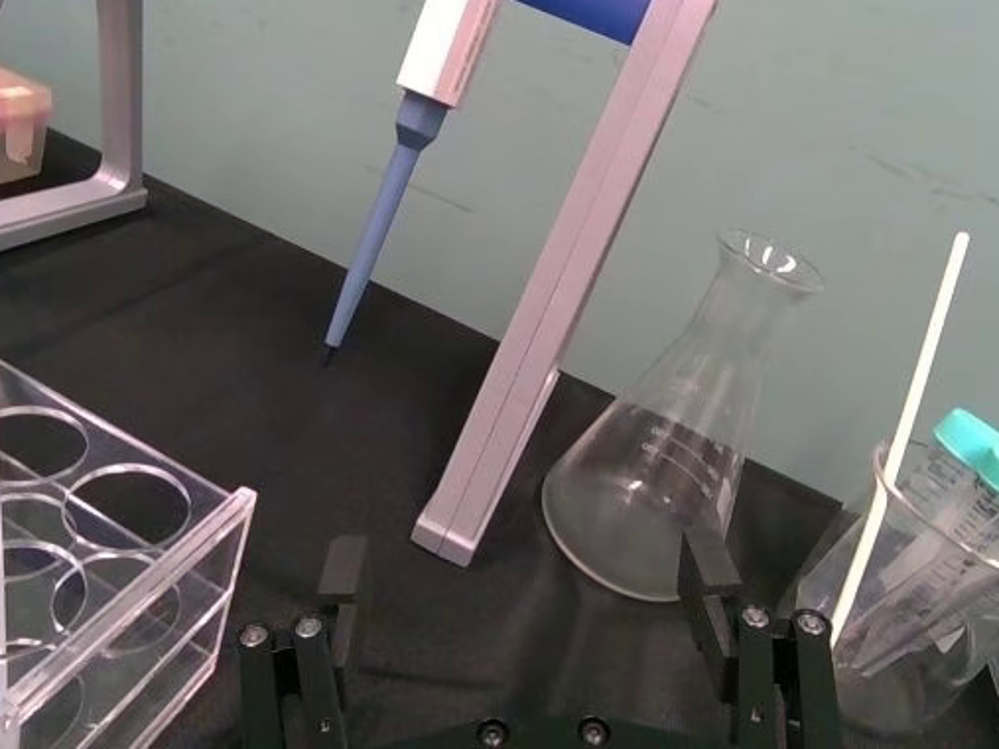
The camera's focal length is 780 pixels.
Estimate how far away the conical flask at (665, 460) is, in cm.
31.5
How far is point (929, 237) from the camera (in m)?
0.612
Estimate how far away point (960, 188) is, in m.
0.593
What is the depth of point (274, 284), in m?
0.453
